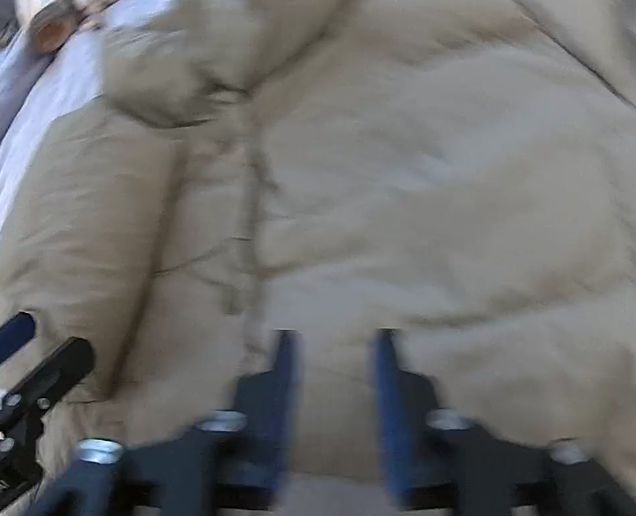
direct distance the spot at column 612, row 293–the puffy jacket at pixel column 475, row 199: 6 centimeters
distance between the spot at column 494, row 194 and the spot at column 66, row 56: 72 centimeters
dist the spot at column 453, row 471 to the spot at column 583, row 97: 15 centimeters
